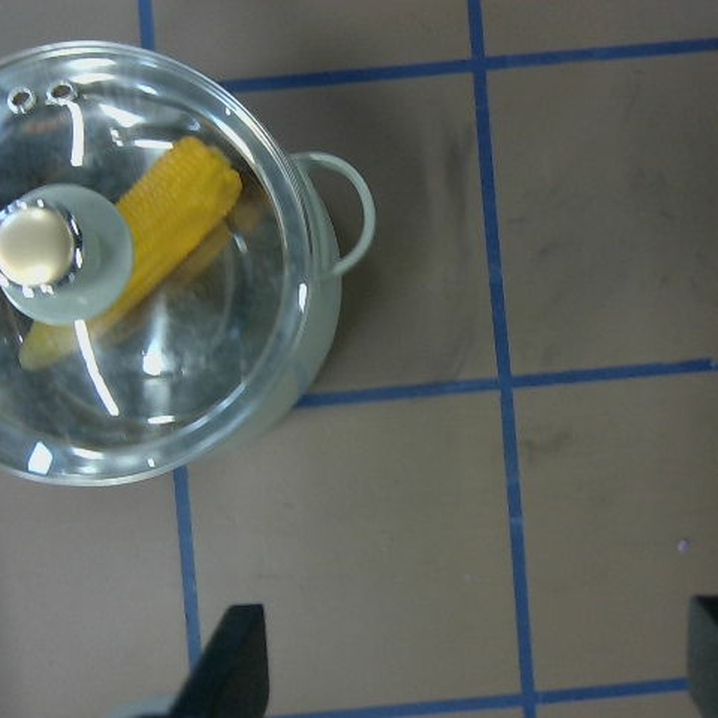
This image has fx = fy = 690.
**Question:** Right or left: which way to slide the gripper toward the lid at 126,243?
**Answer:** left

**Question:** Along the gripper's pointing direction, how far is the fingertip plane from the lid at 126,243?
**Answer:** 0.191 meters

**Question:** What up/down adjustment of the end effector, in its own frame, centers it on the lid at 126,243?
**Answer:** up by 0.099 meters

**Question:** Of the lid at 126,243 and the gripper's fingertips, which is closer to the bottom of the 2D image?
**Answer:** the gripper's fingertips

